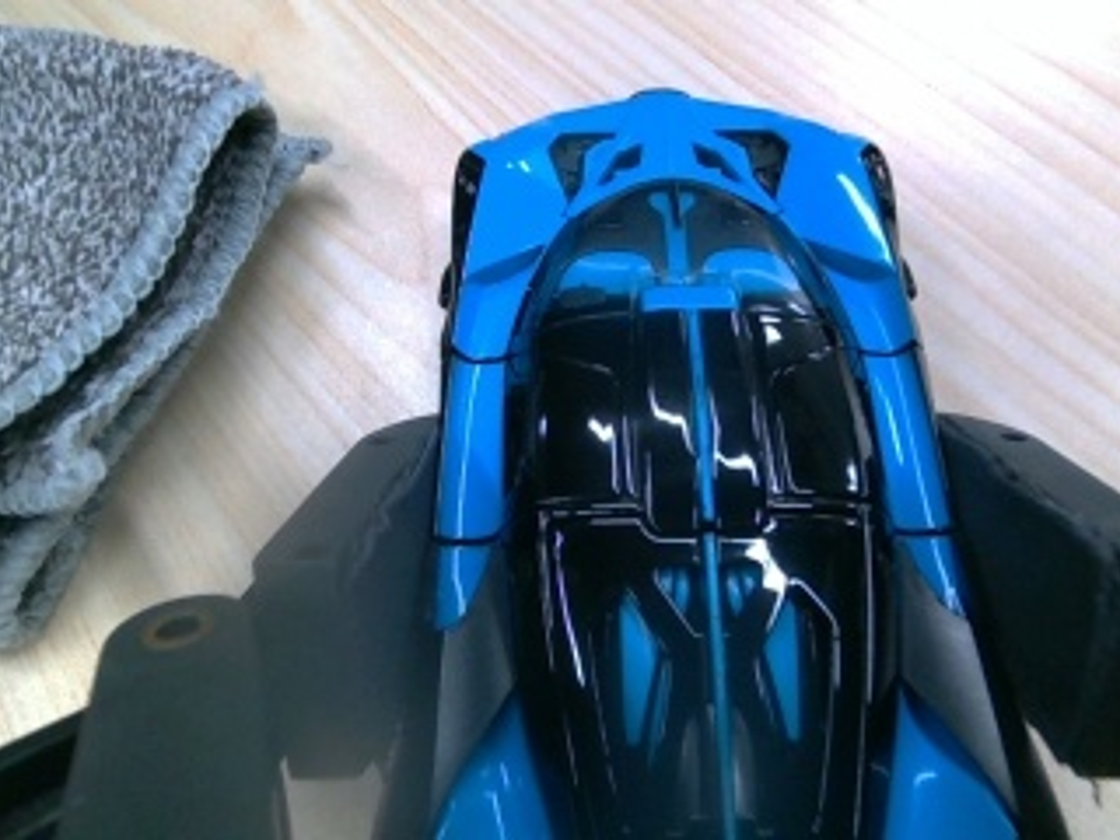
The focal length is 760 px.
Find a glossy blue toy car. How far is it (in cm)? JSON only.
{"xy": [694, 481], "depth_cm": 7.2}
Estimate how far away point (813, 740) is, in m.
0.065
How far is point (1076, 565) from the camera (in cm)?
6.6
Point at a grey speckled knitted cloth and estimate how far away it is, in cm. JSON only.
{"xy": [92, 166], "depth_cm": 12.0}
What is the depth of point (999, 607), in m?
0.077
